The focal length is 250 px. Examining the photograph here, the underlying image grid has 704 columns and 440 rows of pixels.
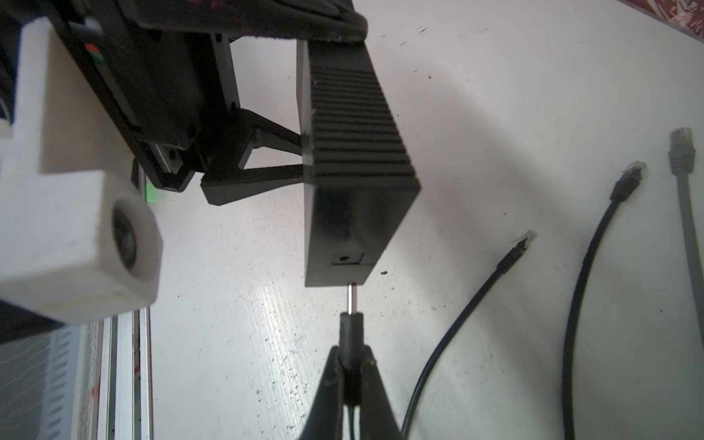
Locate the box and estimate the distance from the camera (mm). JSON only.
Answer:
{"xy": [354, 125], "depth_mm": 71}

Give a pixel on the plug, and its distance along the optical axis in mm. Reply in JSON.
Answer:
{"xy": [352, 323], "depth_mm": 81}

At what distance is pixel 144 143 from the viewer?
0.117 metres

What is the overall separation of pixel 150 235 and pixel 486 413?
25.1 cm

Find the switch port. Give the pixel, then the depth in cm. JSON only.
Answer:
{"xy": [345, 257], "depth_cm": 9.0}

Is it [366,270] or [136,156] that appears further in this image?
[136,156]

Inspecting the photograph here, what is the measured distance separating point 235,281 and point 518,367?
288mm

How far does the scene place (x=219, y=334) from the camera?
0.875ft

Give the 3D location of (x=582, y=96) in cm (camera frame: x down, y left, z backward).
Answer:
(-13.0, -26.9, -28.6)

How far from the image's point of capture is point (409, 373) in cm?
21.7

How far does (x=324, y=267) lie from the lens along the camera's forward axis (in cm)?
9.4

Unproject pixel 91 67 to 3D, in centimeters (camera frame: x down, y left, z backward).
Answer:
(-5.0, 9.4, -8.9)

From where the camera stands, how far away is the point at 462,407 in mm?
200

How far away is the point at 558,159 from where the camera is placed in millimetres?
263

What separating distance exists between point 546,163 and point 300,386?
327 millimetres

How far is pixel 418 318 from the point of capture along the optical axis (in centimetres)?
23.2

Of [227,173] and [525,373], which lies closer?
[227,173]

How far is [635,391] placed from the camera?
18.3 cm

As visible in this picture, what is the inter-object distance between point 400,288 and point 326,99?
8.08 inches

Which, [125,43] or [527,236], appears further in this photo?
[527,236]
